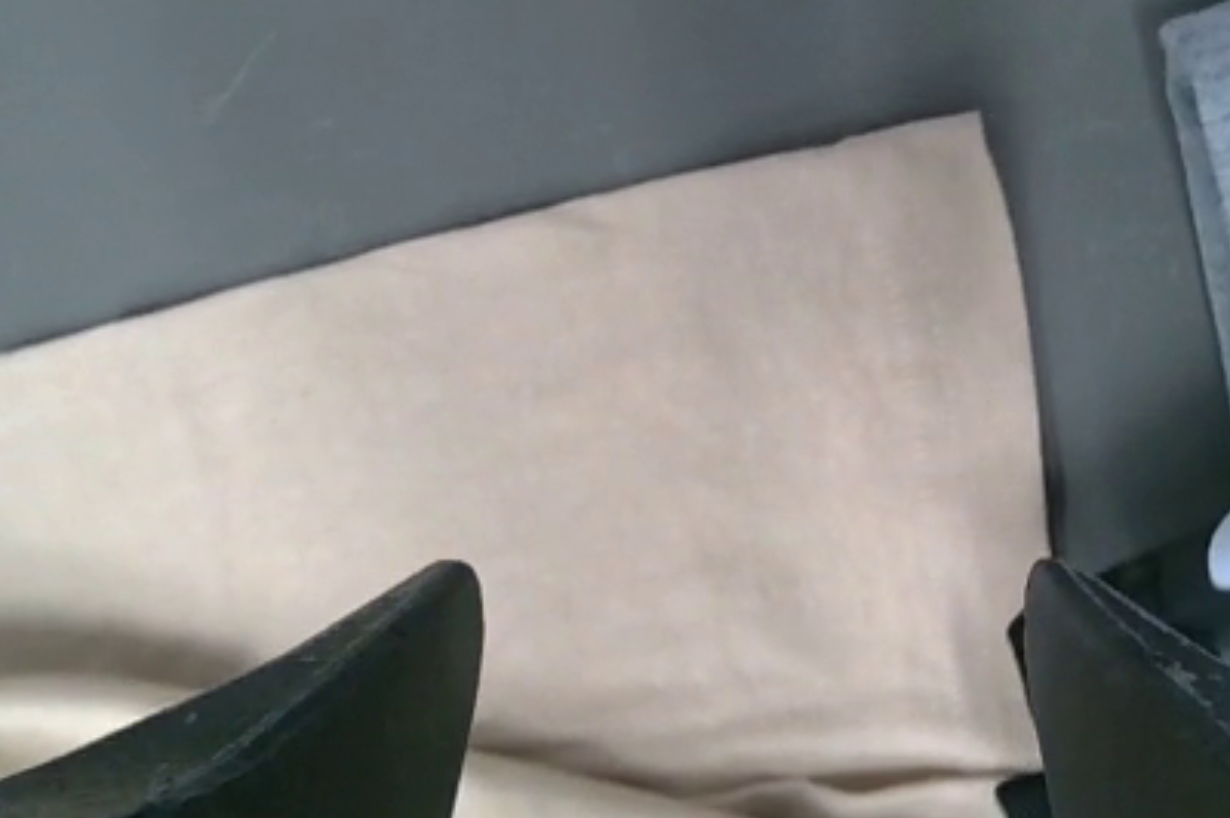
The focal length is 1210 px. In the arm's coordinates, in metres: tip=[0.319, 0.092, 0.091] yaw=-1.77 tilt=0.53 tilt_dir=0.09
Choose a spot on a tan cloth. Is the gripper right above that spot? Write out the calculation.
Tan cloth: at (708, 413)
Spot straight below the gripper: (827, 380)
Error right in the picture ≈ -0.023 m
Error up in the picture ≈ -0.009 m
Picture right, in the arm's axes = (cos(yaw), sin(yaw)) = (cos(-1.77), sin(-1.77)) = (-0.198, -0.980)
Picture up, in the arm's axes = (-sin(yaw), cos(yaw)) = (0.980, -0.198)
Move = error right · picture right + error up · picture up = -0.023 · (-0.198, -0.980) + (-0.009) · (0.980, -0.198) = (-0.004, 0.024) m
Goal = tip + move = (0.319, 0.092) + (-0.004, 0.024) = (0.315, 0.116) m
Distance to move = √((-0.004)² + 0.024²) = 0.024 m
Lined up (within 0.02 m)? 0.024 ≥ 0.02, so no
